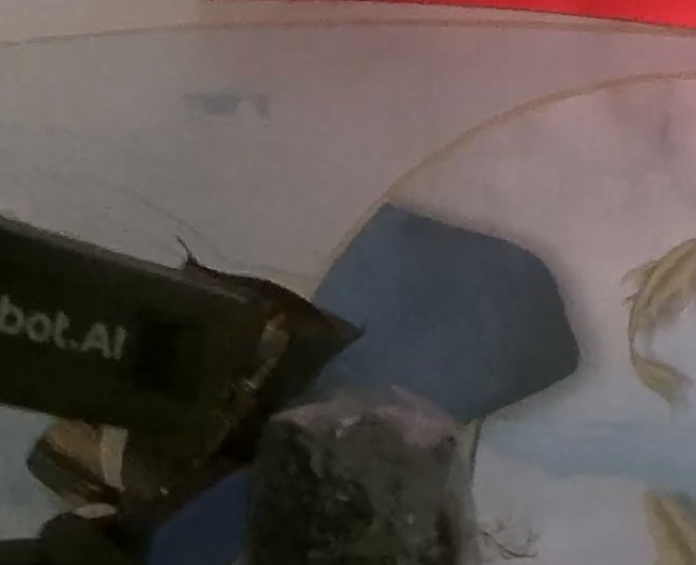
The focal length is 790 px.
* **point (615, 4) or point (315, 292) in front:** point (315, 292)
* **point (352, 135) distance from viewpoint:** 22.6 cm
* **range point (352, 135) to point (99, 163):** 8.1 cm
